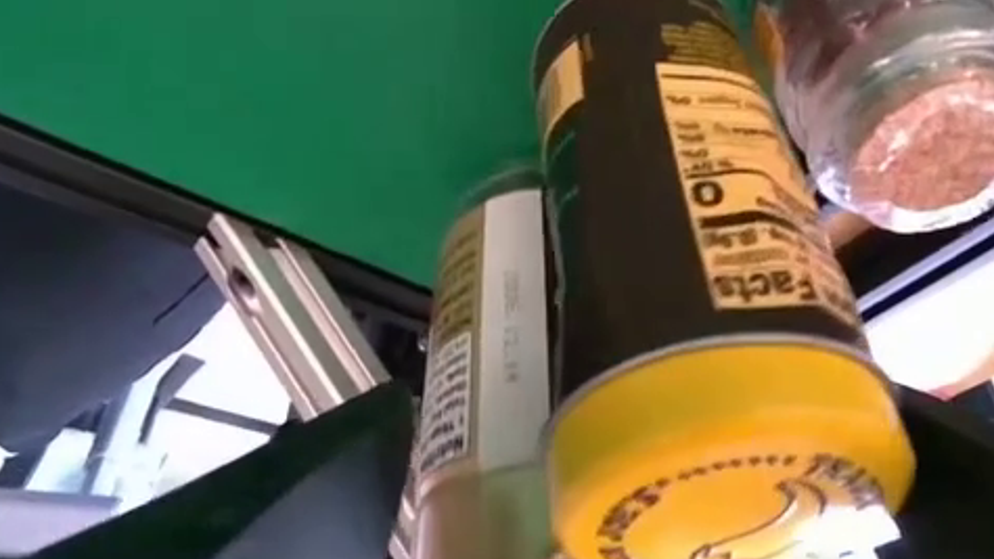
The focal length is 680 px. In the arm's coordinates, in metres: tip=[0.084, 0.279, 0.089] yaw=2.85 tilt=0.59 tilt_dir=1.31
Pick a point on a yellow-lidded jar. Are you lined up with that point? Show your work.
Yellow-lidded jar: at (695, 283)
Going straight down, the gripper lands at: (626, 78)
Error right in the image ≈ 0.004 m
Error up in the image ≈ 0.025 m (as if seen from straight overhead; perspective puts the point's pixel below the landing spot)
Image right, in the arm's axes = (cos(yaw), sin(yaw)) = (cos(2.85), sin(2.85)) = (-0.958, 0.287)
Image up, in the arm's axes = (-sin(yaw), cos(yaw)) = (-0.287, -0.958)
Move = error right * image right + error up * image up = 0.004 * (-0.958, 0.287) + 0.025 * (-0.287, -0.958) = (-0.011, -0.023) m
Goal = tip + move = (0.084, 0.279) + (-0.011, -0.023) = (0.073, 0.256) m
Distance to move = sqrt((-0.011)^2 + (-0.023)^2) = 0.025 m
Lined up (within 0.02 m)? 0.025 >= 0.02, so no
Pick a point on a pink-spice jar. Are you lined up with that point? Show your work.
Pink-spice jar: at (909, 70)
Going straight down, the gripper lands at: (626, 78)
Error right in the image ≈ 0.041 m
Error up in the image ≈ 0.033 m
Image right, in the arm's axes = (cos(yaw), sin(yaw)) = (cos(2.85), sin(2.85)) = (-0.958, 0.287)
Image up, in the arm's axes = (-sin(yaw), cos(yaw)) = (-0.287, -0.958)
Move = error right * image right + error up * image up = 0.041 * (-0.958, 0.287) + 0.033 * (-0.287, -0.958) = (-0.049, -0.020) m
Goal = tip + move = (0.084, 0.279) + (-0.049, -0.020) = (0.035, 0.259) m
Distance to move = sqrt((-0.049)^2 + (-0.020)^2) = 0.053 m
Lined up (within 0.02 m)? 0.053 >= 0.02, so no
